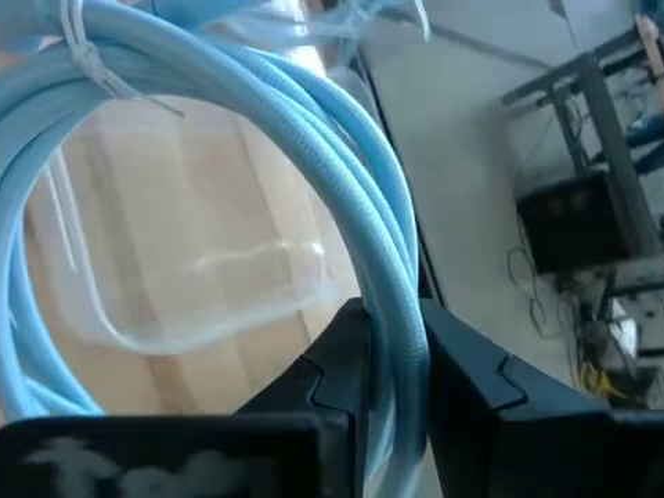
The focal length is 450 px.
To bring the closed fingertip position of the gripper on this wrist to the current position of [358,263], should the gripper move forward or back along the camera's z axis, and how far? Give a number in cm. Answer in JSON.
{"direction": "back", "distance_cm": 2.2}

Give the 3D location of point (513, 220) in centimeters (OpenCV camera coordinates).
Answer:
(104.0, -16.2, 250.4)

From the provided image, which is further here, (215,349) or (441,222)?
(441,222)

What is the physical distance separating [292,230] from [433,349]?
10.12 inches

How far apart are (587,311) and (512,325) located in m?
0.963

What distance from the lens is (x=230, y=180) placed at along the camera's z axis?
1.024ft

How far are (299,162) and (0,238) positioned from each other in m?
0.075

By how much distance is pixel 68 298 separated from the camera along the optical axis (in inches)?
9.12

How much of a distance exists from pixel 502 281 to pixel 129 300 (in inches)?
88.50

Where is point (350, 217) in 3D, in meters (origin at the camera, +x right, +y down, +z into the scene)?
(0.004, -0.006, 0.084)

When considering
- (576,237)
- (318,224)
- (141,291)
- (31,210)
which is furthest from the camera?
(576,237)

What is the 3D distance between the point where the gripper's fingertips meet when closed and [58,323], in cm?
19.1

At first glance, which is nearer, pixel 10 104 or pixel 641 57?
pixel 10 104

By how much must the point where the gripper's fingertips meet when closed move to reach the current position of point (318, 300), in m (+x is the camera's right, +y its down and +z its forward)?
(-0.026, 0.020, 0.228)

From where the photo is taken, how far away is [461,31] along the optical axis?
2.662 m

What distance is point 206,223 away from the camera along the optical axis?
0.292 metres

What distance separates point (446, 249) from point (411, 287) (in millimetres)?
1985

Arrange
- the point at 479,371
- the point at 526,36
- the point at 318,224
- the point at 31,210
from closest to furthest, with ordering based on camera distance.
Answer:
the point at 479,371 < the point at 31,210 < the point at 318,224 < the point at 526,36

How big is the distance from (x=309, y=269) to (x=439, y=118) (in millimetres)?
2087

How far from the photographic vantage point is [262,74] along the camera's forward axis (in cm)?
9.2

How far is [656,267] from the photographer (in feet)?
9.706

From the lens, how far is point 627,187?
2269 millimetres

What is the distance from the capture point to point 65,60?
0.093 m

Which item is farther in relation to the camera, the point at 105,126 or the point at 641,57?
the point at 641,57

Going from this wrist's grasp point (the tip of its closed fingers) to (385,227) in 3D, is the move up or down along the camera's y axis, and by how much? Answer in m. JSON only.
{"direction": "up", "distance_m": 0.022}

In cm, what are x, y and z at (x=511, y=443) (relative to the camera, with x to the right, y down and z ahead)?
(2.3, 2.5, 5.7)

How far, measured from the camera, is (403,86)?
2.092 metres
